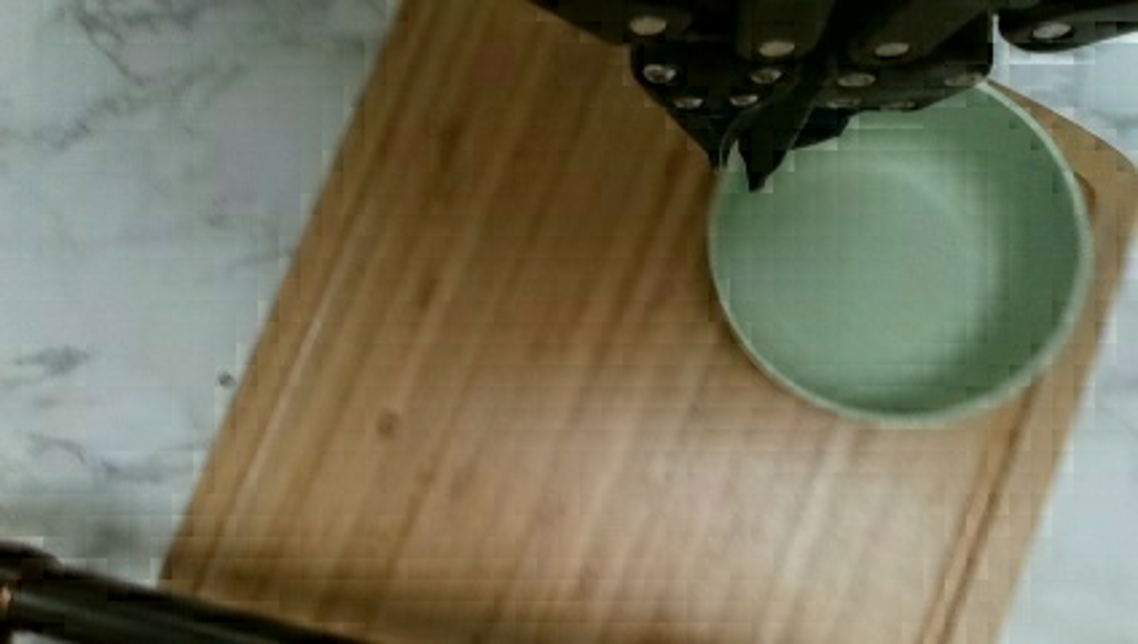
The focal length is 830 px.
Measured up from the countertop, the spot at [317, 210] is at 17 millimeters.
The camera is 336 millimeters above the countertop.
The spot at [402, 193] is 17 millimeters above the countertop.
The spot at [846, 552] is 17 millimeters above the countertop.
